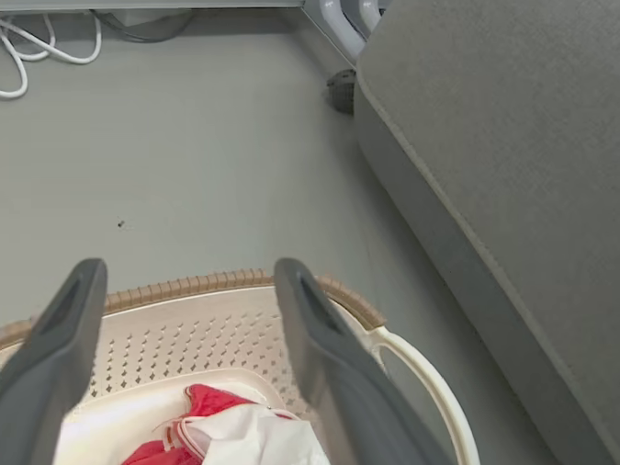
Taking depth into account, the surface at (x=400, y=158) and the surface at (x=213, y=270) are 9 inches apart.
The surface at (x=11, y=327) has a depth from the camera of 9 inches.
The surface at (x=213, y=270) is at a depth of 18 inches.
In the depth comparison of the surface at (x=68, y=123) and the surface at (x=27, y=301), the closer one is the surface at (x=27, y=301).
